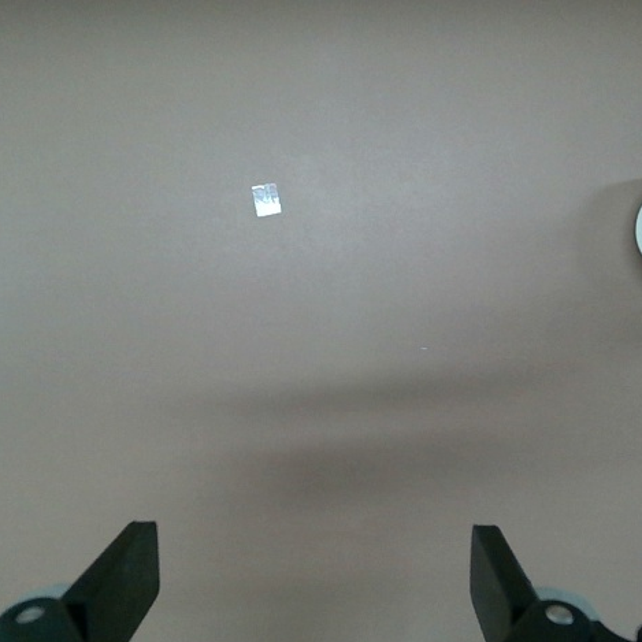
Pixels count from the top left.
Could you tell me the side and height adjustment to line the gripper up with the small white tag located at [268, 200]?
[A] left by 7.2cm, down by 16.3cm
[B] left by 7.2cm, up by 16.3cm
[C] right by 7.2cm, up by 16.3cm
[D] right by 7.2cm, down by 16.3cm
B
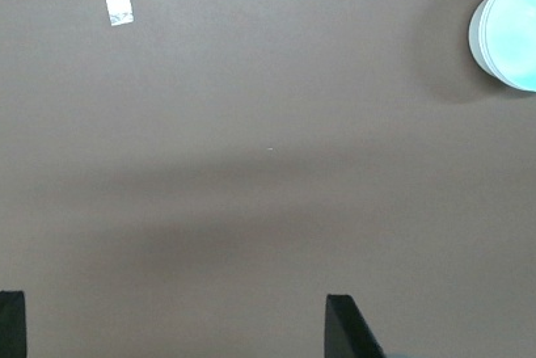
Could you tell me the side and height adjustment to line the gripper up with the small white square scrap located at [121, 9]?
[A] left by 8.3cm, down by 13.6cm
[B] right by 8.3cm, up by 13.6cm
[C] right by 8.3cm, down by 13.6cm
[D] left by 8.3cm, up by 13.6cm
D
